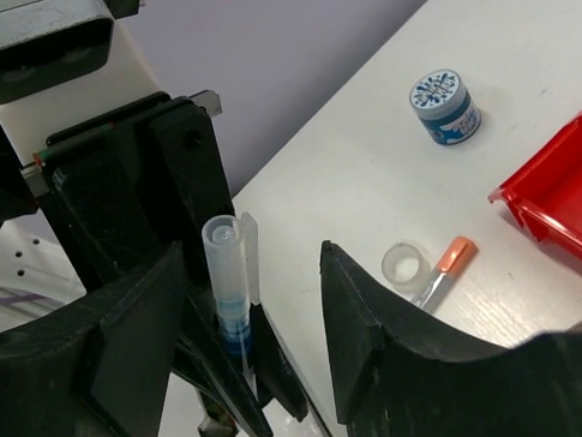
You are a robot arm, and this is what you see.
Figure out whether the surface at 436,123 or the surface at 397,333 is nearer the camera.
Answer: surface at 397,333
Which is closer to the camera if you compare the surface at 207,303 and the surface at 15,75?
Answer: surface at 15,75
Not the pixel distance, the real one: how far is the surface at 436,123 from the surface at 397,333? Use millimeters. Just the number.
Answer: 530
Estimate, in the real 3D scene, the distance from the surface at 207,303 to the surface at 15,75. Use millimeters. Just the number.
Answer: 104
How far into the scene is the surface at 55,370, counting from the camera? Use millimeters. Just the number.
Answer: 61
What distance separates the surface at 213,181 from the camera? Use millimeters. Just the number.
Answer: 179
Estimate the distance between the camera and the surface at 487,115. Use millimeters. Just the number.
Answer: 588
